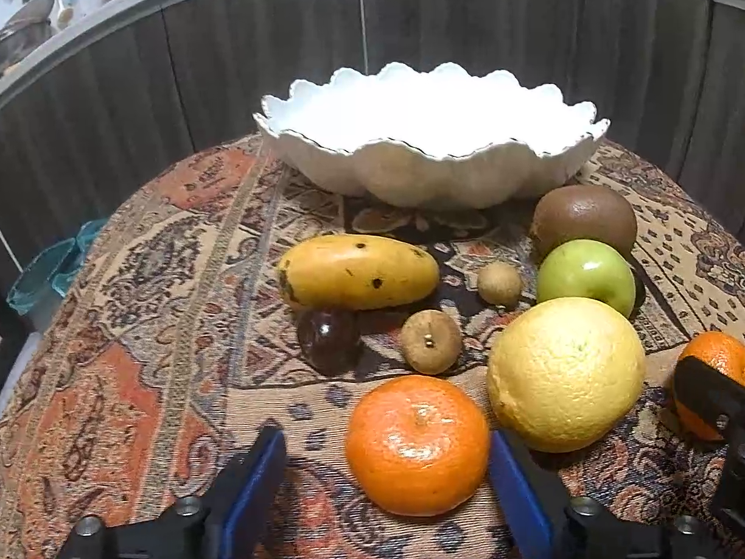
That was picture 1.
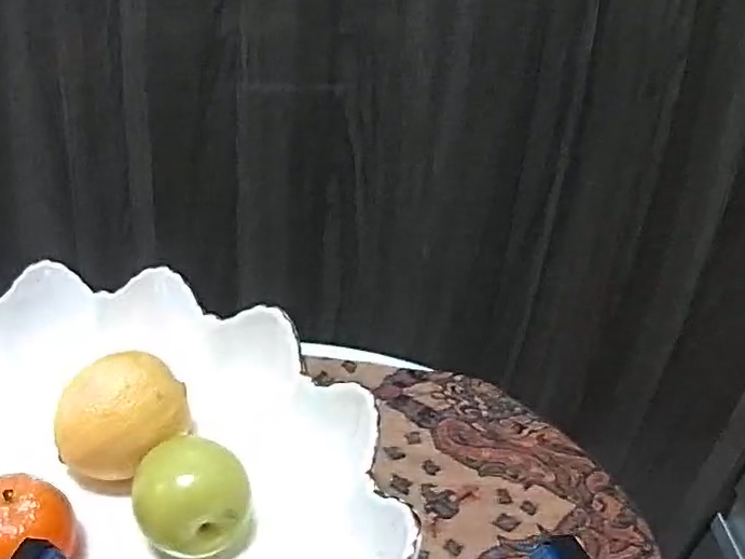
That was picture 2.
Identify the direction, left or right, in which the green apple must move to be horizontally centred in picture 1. Left
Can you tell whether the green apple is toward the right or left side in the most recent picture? Left
